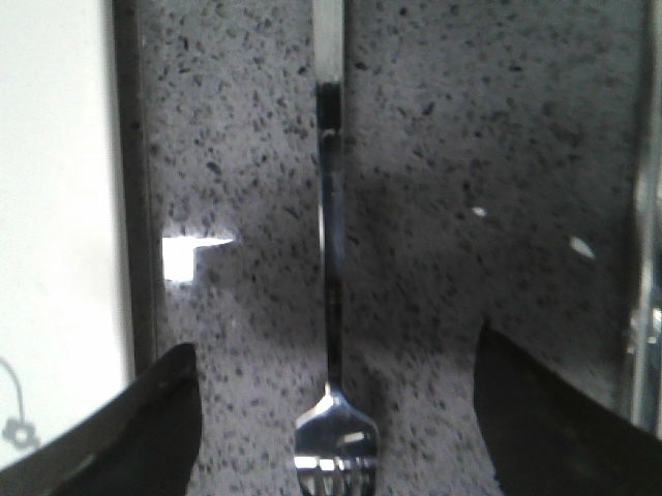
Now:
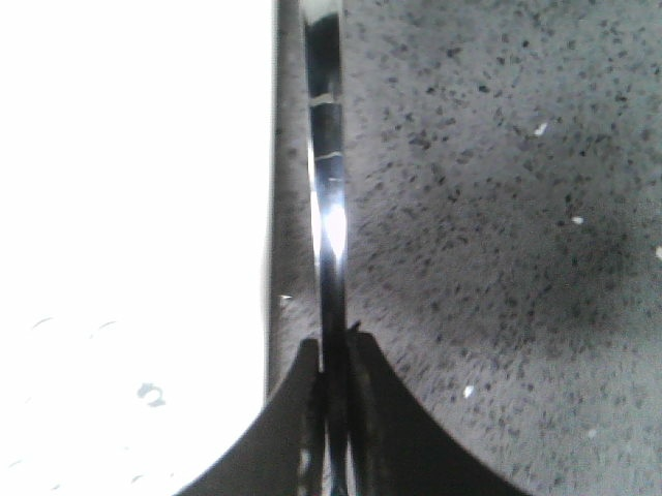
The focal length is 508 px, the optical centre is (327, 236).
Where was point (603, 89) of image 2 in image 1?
[494, 58]
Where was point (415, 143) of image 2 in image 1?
[290, 131]
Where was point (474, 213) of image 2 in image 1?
[363, 209]
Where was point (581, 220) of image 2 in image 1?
[483, 211]
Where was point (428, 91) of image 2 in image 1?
[300, 72]
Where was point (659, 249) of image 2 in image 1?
[574, 238]
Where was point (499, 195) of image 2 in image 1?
[388, 187]
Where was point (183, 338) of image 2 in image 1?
[51, 363]
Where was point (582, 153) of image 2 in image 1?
[477, 134]
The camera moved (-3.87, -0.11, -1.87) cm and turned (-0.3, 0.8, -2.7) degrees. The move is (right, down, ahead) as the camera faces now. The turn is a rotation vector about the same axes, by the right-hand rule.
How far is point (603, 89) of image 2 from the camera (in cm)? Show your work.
Same point in image 1: (494, 58)
Lens distortion: small
Corrected for the turn = (494, 58) rotated by (0.3, -0.8, 2.7) degrees = (495, 64)
Disparity in x = 495 - 603 = -108 px
Pixels from centre = 495 - 327 = 168 px
Depth = (focal length × move right - pixels from centre × move ahead) / disparity = (508 × (-3.87) - 168 × (-1.87)) / (-108) = (-1965.96 - (-314.16)) / (-108) = -1651.8 / (-108) = 15.3 cm
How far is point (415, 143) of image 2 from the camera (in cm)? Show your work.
Same point in image 1: (290, 131)
Lens distortion: small
Corrected for the turn = (290, 131) rotated by (0.3, -0.8, 2.7) degrees = (288, 126)
Disparity in x = 288 - 415 = -127 px
Pixels from centre = 288 - 327 = -39 px
Depth = (focal length × move right - pixels from centre × move ahead) / disparity = (508 × (-3.87) - (-39) × (-1.87)) / (-127) = (-1965.96 - 72.93) / (-127) = -2038.89 / (-127) = 16.1 cm
